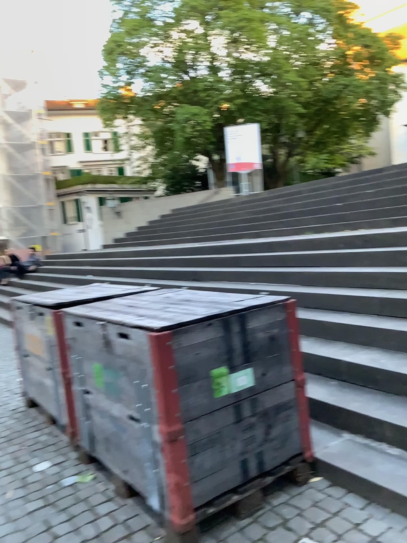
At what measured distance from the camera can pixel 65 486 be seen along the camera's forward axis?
8.28 feet

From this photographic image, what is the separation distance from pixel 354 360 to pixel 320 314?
2.67 feet

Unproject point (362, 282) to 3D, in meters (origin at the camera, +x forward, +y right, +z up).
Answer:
(3.93, 1.41, -0.15)

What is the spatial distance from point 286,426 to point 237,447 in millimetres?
313

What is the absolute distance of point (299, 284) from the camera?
14.3 ft

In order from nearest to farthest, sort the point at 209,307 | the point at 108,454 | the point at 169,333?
the point at 169,333 → the point at 209,307 → the point at 108,454

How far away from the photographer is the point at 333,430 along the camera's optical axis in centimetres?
259

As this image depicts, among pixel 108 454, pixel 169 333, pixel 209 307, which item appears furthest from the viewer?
pixel 108 454

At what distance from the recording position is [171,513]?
1978mm

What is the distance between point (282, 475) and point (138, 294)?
137 cm

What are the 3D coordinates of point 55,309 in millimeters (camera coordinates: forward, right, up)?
(3016, -994, -297)

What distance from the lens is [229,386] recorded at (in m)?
2.01

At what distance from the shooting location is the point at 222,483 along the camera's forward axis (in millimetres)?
1995

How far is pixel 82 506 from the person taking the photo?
2.30 m

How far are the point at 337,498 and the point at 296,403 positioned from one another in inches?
18.2

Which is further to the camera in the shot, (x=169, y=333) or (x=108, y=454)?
(x=108, y=454)

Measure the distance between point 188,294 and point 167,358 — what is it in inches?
33.9

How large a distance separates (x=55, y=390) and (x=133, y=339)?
1618mm

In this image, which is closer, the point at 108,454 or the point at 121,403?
the point at 121,403

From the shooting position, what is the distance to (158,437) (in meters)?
1.95

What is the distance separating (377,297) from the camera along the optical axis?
3.57 meters

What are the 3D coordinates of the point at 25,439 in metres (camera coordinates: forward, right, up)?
(3.23, -1.28, -1.25)
